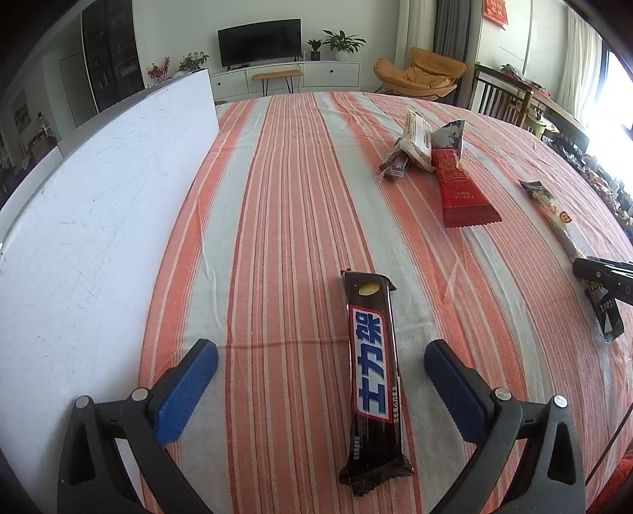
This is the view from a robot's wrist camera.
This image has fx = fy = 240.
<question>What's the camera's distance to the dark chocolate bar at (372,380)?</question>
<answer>8.8 cm</answer>
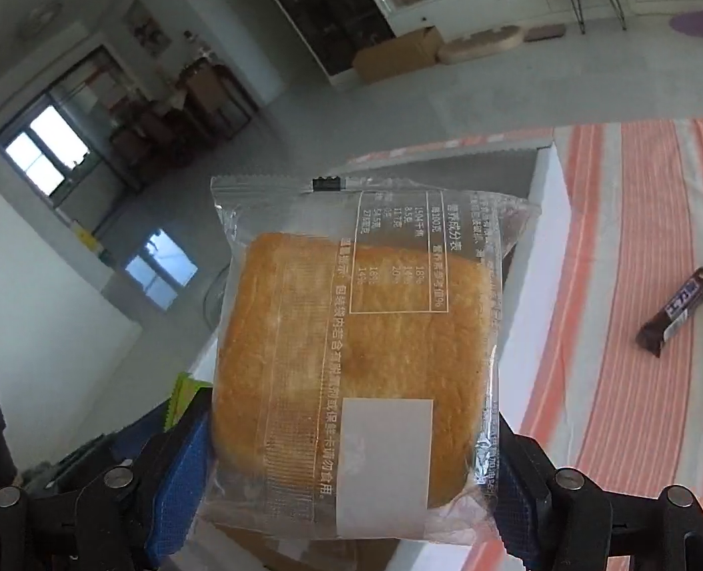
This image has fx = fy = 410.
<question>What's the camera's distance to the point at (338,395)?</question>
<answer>9.5 cm</answer>
